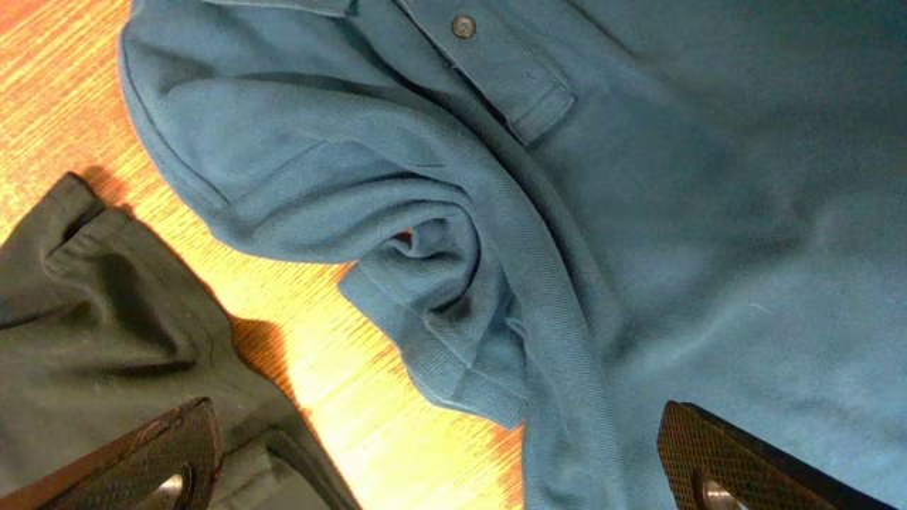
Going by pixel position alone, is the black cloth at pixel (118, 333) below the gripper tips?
no
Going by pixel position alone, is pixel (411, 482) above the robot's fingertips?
no
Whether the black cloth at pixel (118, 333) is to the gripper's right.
no
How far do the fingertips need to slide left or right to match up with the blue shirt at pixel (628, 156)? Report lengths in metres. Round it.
0.09 m to the right
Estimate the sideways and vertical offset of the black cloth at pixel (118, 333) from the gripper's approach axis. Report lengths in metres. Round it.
0.17 m to the left, then 0.07 m down
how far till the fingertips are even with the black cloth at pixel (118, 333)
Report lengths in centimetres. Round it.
13 cm
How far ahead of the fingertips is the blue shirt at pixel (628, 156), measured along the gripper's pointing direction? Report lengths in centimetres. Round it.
17 cm
